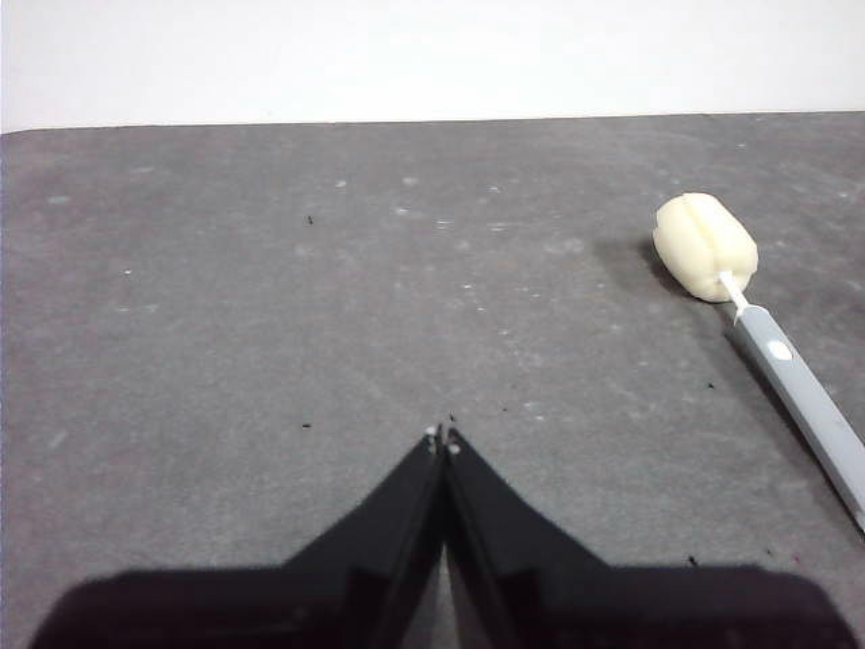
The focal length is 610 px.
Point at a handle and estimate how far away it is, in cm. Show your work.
Position in the image: (839, 449)
Opposite edges: (797, 424), (831, 401)
Span in pixels = sqrt((831 - 797)^2 + (424 - 401)^2) = 41 px
Real span ≈ 1.9 cm
Distance = focal length * real span / span in pixels = 610 * 1.9 / 41 = 28.3 cm
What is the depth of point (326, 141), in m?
0.67
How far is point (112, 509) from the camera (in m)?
0.26
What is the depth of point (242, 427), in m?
0.30
